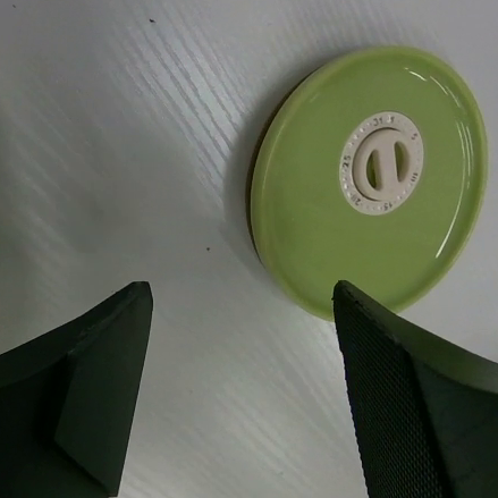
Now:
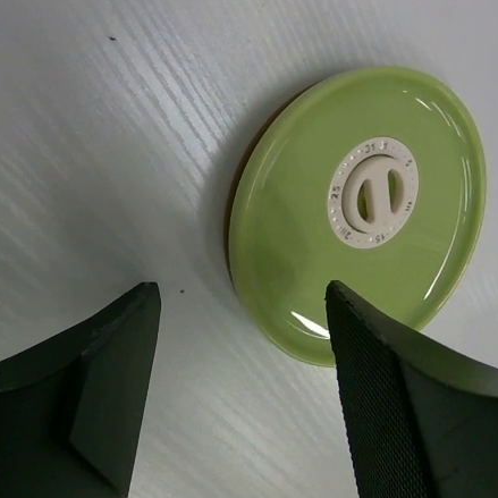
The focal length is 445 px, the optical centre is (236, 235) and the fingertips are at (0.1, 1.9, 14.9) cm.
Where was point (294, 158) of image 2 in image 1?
[307, 131]
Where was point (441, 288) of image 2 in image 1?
[446, 255]
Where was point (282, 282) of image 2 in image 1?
[298, 244]
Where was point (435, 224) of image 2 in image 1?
[438, 195]
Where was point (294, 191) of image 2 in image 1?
[308, 159]
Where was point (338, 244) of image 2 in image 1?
[349, 210]
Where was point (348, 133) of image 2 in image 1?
[357, 107]
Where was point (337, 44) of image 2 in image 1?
[348, 27]
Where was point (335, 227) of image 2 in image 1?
[346, 194]
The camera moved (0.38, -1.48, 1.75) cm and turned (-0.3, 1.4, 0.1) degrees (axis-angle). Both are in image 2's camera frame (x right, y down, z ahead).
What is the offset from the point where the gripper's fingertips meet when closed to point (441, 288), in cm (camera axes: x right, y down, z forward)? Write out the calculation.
Same point in image 1: (446, 255)
Lens distortion: small
Corrected for the turn = (446, 255) rotated by (0.3, -1.4, -0.1) degrees = (433, 252)
Shift in y = 252 - 288 = -36 px
Pixels from centre = 252 - 235 = 17 px
Depth = (focal length * move down - pixels from centre * move ahead) / shift = (445 * (-1.48) - 17 * 1.75) / (-36) = (-658.6 - 29.75) / (-36) = -688.35 / (-36) = 19.1 cm
Right of the camera = (x - centre x) * depth / focal length = (441 - 236) * 19.1 / 445 = 8.8 cm
Down from the camera = (y - centre y) * depth / focal length = (288 - 235) * 19.1 / 445 = 2.3 cm
From the fingertips = (right, down, depth) - fingertips = (8.8, 2.3, 19.1) - (0.1, 1.9, 14.9) = (8.7, 0.4, 4.2) cm
Is that point where the fingertips would close? no
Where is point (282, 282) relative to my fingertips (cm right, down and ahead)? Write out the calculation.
Same point in image 1: (298, 244)
Lens distortion: small
Corrected for the turn = (298, 244) rotated by (0.3, -1.4, -0.1) degrees = (287, 242)
Shift in y = 242 - 282 = -40 px
Pixels from centre = 242 - 235 = 7 px
Depth = (focal length * move down - pixels from centre * move ahead) / shift = (445 * (-1.48) - 7 * 1.75) / (-40) = (-658.6 - 12.25) / (-40) = -670.85 / (-40) = 16.8 cm
Right of the camera = (x - centre x) * depth / focal length = (282 - 236) * 16.8 / 445 = 1.7 cm
Down from the camera = (y - centre y) * depth / focal length = (282 - 235) * 16.8 / 445 = 1.8 cm
From the fingertips = (right, down, depth) - fingertips = (1.7, 1.8, 16.8) - (0.1, 1.9, 14.9) = (1.6, -0.1, 1.9) cm
Is that point where the fingertips would close? maybe
